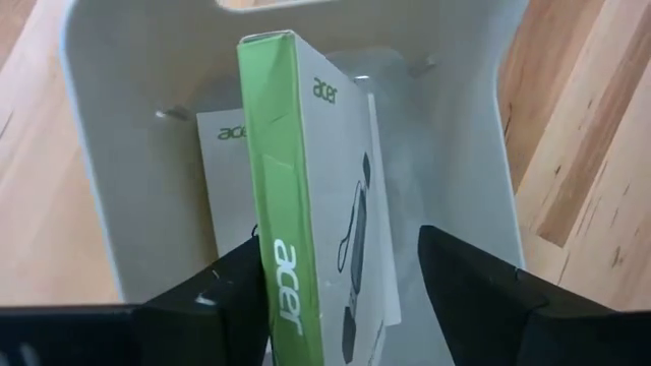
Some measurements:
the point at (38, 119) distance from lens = 16 cm.
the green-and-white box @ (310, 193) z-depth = 7 cm.
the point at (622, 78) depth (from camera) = 20 cm.
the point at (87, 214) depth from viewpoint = 16 cm.
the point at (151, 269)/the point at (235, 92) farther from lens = The point at (235, 92).
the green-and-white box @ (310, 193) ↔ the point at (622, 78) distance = 24 cm.
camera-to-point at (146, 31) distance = 11 cm.
